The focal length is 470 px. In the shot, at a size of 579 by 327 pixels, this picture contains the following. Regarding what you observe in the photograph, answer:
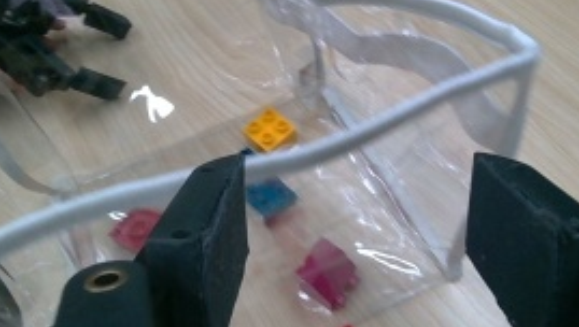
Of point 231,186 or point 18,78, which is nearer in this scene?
point 231,186

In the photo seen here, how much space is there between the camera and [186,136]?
0.407 m

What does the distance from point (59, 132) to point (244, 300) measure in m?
0.228

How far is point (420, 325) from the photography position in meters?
0.310

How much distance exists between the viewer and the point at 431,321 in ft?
1.019

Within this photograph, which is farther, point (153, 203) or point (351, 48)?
point (351, 48)

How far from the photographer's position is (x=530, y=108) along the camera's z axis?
1.292ft

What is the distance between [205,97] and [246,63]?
0.053m

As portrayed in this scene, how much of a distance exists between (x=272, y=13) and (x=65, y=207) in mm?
167

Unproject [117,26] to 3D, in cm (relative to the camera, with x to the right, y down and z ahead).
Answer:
(-16.7, -13.4, 46.4)

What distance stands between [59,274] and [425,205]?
0.905 feet

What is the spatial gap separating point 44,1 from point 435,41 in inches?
13.83

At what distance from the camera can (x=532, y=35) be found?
43.8 centimetres

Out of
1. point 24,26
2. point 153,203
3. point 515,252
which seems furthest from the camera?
point 24,26

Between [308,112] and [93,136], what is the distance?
188 mm

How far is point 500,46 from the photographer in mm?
172

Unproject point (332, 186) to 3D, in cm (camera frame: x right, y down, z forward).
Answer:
(3.5, 1.8, 37.1)

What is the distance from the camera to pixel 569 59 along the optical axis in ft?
1.375

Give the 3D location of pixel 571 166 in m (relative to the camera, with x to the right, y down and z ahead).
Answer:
(0.227, 0.003, 0.362)

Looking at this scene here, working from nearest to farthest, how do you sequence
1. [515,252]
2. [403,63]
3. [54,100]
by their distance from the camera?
[515,252], [403,63], [54,100]

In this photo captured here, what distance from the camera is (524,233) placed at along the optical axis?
7.8 cm

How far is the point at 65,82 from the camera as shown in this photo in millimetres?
397

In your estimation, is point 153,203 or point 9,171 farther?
point 9,171
